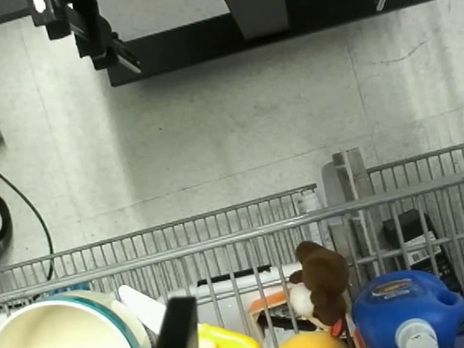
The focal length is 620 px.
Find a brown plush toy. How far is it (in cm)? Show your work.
Pixel: (320, 282)
Edges: (315, 324), (320, 246)
Size in pixels = sqrt((320 - 315)^2 + (324 - 246)^2) = 78 px
Real size: about 6.1 cm
Depth = focal length * real size / size in pixels = 620 * 6.1 / 78 = 48.5 cm
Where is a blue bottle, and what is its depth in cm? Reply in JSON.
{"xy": [409, 314], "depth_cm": 40.3}
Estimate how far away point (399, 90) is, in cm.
115.8
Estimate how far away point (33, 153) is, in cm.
125.3
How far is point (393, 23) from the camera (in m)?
1.145
